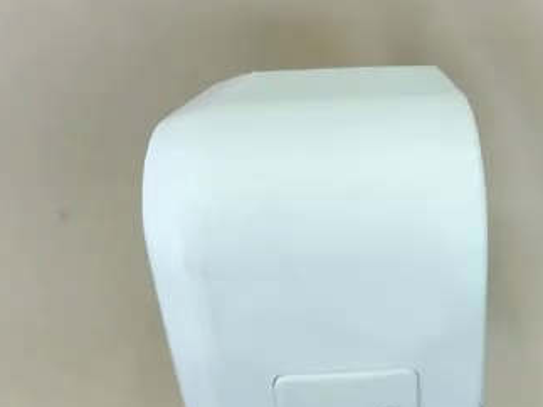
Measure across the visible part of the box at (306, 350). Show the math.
True size ≈ 4.5 cm
Opposite edges: (173, 357), (483, 342)
Size in pixels = √((483 − 173)² + (357 − 342)²) = 310 px
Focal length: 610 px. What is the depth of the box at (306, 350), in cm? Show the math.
Distance = focal length × true size / size in pixels = 610 × 4.5 / 310 = 8.9 cm
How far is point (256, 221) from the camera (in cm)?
7.8
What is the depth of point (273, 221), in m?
0.078
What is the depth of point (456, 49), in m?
0.170
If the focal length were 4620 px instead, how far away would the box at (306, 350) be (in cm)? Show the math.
Distance = focal length × true size / size in pixels = 4620 × 4.5 / 310 = 67.1 cm
